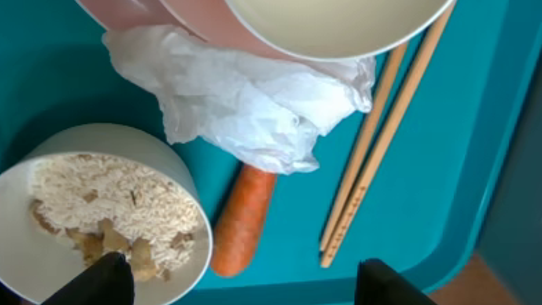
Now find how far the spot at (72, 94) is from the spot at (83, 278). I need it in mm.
Around 176 millimeters.
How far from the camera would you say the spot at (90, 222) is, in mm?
Around 258 millimeters.
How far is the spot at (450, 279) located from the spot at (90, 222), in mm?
Around 249 millimeters.
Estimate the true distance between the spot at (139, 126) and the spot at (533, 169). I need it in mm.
Around 223 millimeters.
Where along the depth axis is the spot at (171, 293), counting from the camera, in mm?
Around 261 millimeters.
